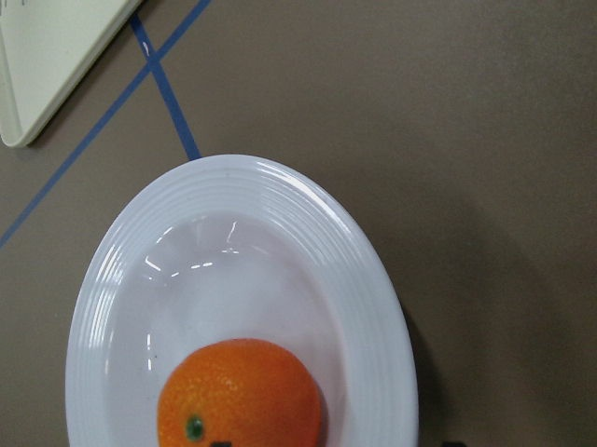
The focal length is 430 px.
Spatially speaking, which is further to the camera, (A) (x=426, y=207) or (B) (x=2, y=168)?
(B) (x=2, y=168)

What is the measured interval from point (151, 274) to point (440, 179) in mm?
168

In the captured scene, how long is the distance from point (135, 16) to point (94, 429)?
308 mm

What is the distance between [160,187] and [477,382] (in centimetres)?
18.6

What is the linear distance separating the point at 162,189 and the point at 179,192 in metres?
0.013

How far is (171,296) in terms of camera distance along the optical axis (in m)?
0.254

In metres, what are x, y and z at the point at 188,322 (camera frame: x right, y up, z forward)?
(-0.064, -0.059, 0.251)

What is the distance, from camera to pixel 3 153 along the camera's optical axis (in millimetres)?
446

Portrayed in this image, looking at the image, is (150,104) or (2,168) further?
(2,168)

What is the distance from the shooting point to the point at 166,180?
24.1cm

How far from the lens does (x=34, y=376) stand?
35.6cm

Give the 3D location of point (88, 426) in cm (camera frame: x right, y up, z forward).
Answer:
(-12.4, -12.0, 25.3)

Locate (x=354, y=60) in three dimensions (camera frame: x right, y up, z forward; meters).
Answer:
(0.030, 0.088, 0.233)

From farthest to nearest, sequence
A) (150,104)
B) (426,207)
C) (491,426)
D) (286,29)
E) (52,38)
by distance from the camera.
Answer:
(52,38) > (150,104) > (286,29) > (426,207) > (491,426)

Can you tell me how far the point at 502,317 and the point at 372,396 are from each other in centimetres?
6.2

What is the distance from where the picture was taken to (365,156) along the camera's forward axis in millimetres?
221

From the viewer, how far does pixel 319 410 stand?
0.188 meters

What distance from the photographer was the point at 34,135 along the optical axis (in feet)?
1.320

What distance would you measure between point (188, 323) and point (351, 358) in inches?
4.50

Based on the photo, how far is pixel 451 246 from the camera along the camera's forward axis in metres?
0.191

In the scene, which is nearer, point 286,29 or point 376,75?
point 376,75

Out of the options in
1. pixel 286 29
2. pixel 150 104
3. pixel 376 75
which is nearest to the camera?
pixel 376 75

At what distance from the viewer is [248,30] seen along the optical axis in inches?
11.03
